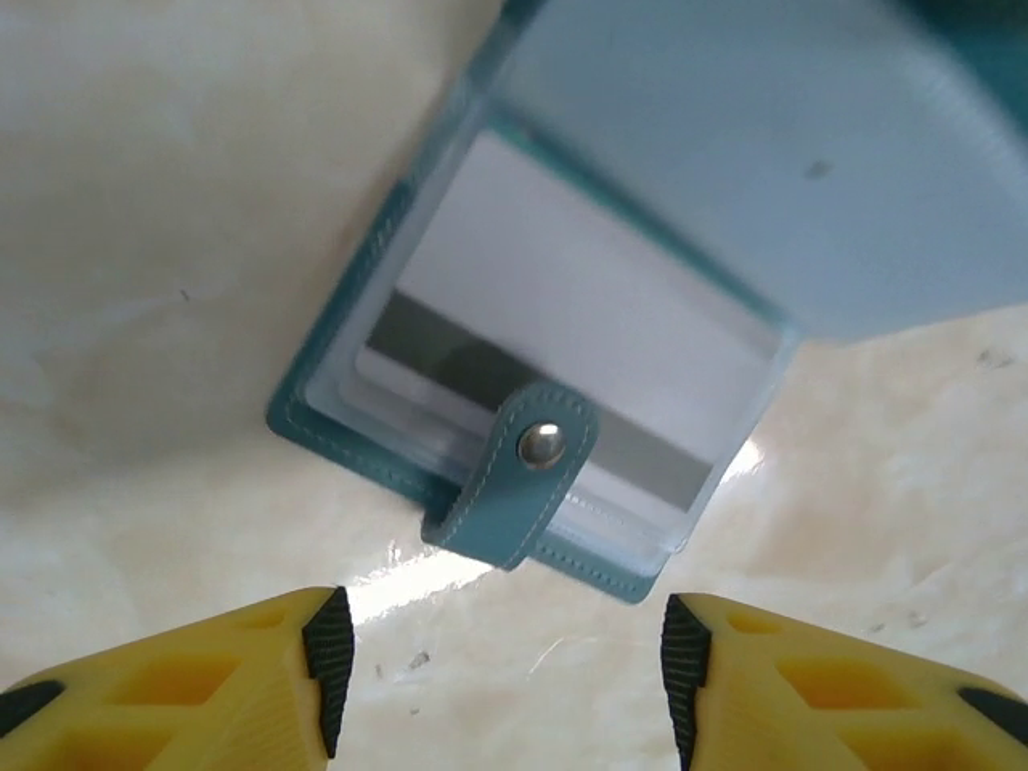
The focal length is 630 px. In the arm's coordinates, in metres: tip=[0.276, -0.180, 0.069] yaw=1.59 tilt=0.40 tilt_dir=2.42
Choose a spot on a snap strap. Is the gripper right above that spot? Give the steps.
Snap strap: pixel (522, 466)
Where the gripper would land: (456, 528)
Gap right in the picture ~ 0.012 m
Gap up in the picture ~ 0.014 m
Picture right, in the arm's axes = (cos(yaw), sin(yaw)) = (cos(1.59), sin(1.59)) = (-0.019, 1.000)
Picture up, in the arm's axes = (-sin(yaw), cos(yaw)) = (-1.000, -0.019)
Move = gap right * picture right + gap up * picture up = 0.012 * (-0.019, 1.000) + 0.014 * (-1.000, -0.019) = (-0.014, 0.012) m
New position = tip + move = (0.276, -0.180) + (-0.014, 0.012) = (0.262, -0.168) m
Distance to move = sqrt((-0.014)**2 + 0.012**2) = 0.018 m
Lined up (within 0.02 m)? 0.018 < 0.02, so yes
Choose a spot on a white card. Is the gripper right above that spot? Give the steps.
White card: pixel (562, 322)
Where the gripper would land: (456, 528)
Gap right in the picture ~ 0.025 m
Gap up in the picture ~ 0.042 m
Picture right, in the arm's axes = (cos(yaw), sin(yaw)) = (cos(1.59), sin(1.59)) = (-0.019, 1.000)
Picture up, in the arm's axes = (-sin(yaw), cos(yaw)) = (-1.000, -0.019)
Move = gap right * picture right + gap up * picture up = 0.025 * (-0.019, 1.000) + 0.042 * (-1.000, -0.019) = (-0.042, 0.024) m
New position = tip + move = (0.276, -0.180) + (-0.042, 0.024) = (0.234, -0.156) m
Distance to move = sqrt((-0.042)**2 + 0.024**2) = 0.048 m
Lined up (within 0.02 m)? 0.048 >= 0.02, so no
